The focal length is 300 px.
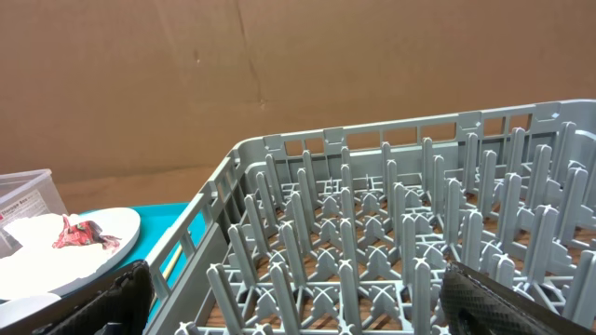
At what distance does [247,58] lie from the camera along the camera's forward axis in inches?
22.28

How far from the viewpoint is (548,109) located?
40.0 cm

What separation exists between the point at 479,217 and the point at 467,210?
0.352 ft

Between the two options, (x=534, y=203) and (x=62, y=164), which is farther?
(x=62, y=164)

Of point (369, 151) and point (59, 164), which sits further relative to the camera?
point (59, 164)

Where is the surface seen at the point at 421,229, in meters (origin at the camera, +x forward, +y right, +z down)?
(0.348, 0.145, 0.073)

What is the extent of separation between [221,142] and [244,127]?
0.066m

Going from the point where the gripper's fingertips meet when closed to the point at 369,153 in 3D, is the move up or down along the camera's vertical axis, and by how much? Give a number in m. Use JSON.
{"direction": "up", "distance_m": 0.055}

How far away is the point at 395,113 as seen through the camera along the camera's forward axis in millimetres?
575

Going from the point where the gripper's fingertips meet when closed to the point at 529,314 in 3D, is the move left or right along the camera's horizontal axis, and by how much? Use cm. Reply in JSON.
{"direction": "right", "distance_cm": 4.9}

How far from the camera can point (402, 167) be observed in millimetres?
457

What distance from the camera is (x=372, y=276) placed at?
1.006 ft

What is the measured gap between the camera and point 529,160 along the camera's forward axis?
42.6 cm

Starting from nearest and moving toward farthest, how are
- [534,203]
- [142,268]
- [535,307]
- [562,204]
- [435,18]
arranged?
[535,307]
[142,268]
[562,204]
[534,203]
[435,18]

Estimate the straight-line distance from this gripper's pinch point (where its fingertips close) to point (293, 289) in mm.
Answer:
230

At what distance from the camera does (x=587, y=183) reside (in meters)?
0.351

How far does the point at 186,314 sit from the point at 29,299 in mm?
183

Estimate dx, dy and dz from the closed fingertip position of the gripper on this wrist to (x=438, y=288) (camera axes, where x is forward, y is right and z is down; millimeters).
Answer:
(171, 127, 73)

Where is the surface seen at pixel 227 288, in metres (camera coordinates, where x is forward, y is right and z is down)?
(0.253, -0.057, 0.103)

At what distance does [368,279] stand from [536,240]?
0.148 meters

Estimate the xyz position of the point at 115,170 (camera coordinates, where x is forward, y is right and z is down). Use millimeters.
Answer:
(732, -437, 11)

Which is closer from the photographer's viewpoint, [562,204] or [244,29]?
[562,204]

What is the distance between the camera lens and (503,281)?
0.799ft

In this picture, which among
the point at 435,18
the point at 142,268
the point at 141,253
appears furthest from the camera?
the point at 435,18

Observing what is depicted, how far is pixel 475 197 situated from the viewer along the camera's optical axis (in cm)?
40.4

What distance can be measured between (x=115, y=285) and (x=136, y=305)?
0.045 feet

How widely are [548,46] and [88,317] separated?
2.211 feet
